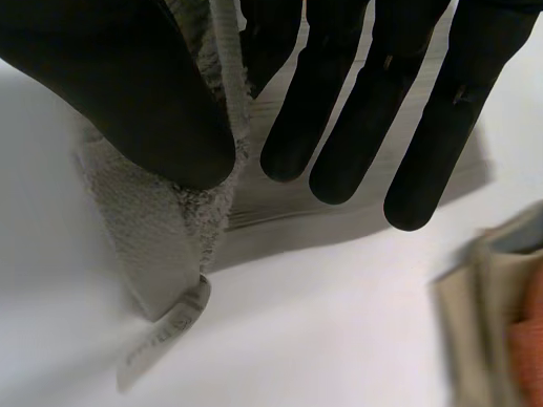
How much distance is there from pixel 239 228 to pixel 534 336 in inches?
7.00

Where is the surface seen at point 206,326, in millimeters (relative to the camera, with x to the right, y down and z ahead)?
(-30, 57, 190)

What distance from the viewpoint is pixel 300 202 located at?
0.230m

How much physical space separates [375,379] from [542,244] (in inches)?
8.07

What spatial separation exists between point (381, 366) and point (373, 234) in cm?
8.1

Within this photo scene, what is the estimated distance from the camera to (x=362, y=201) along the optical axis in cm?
25.6

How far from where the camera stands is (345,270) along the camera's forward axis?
0.242 metres

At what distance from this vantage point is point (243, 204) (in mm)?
209

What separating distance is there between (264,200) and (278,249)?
27 millimetres

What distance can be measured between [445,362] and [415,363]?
0.030 metres

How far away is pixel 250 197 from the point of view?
0.700 ft

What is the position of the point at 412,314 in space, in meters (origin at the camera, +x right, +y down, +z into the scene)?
(0.092, 0.072, 0.265)

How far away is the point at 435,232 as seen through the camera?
11.32 inches

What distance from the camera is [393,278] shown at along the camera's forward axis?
0.854 feet

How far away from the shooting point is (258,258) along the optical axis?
21.0 centimetres

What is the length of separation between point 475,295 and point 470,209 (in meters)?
0.075

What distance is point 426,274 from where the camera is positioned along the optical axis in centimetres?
27.6

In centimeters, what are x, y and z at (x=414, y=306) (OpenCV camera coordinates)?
(9.4, 6.8, 26.7)
